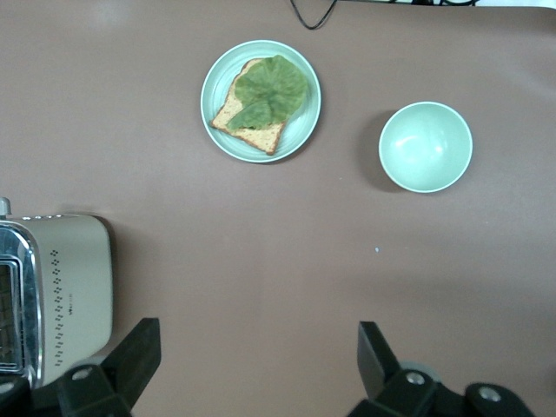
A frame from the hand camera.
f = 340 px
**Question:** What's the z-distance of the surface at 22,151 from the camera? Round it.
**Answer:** 61 cm, roughly.

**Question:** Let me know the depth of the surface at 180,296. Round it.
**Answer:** 60 cm.

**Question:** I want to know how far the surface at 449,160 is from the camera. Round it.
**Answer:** I'd say 52 cm.

